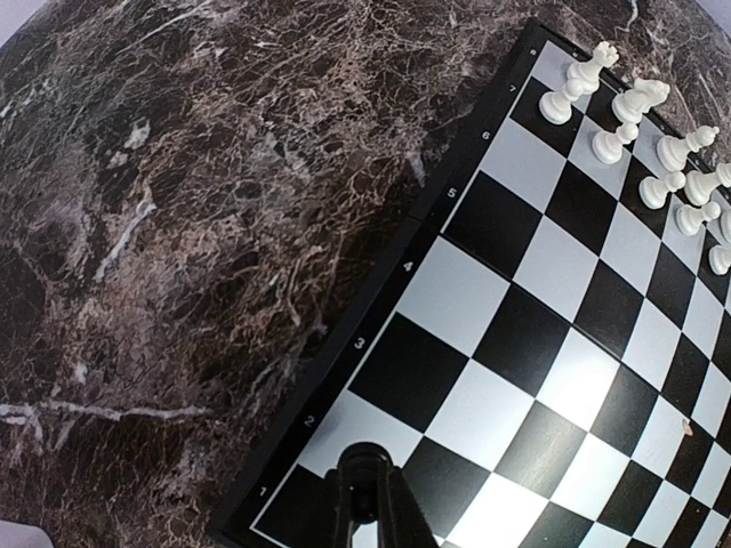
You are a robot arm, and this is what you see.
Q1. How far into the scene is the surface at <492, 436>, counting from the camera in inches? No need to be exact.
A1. 5 inches

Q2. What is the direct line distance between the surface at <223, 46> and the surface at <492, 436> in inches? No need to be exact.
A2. 8 inches

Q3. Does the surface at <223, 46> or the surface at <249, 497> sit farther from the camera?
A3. the surface at <223, 46>

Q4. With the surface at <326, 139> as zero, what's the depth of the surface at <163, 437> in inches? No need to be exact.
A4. -1 inch

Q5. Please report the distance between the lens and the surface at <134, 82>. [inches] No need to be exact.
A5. 6 inches

